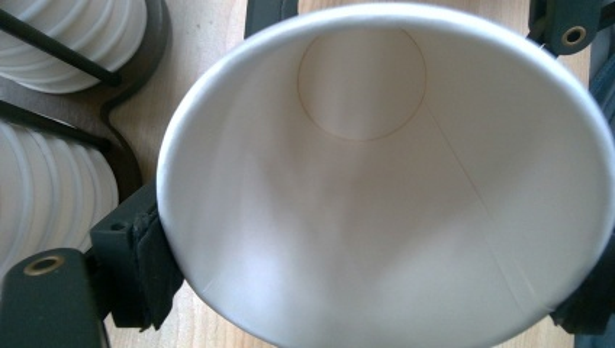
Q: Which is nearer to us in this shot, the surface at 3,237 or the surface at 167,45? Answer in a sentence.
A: The surface at 3,237 is in front.
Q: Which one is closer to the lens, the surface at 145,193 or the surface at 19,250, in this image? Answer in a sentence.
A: The surface at 145,193 is in front.
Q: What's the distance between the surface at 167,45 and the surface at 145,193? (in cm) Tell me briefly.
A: Around 15.0 cm.
